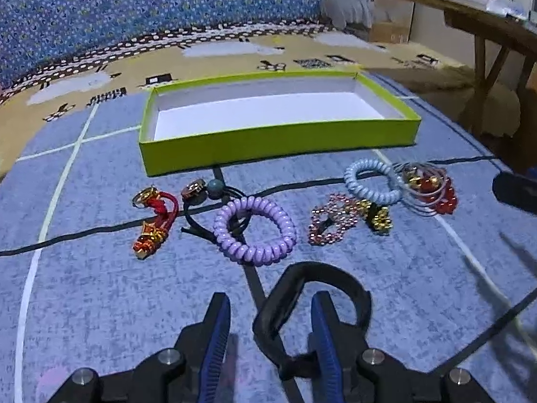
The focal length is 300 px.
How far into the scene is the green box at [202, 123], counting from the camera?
12.0in
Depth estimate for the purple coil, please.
6.7in
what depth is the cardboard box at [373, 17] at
39.3in
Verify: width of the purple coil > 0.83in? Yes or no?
Yes
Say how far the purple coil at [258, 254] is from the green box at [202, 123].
7.8in
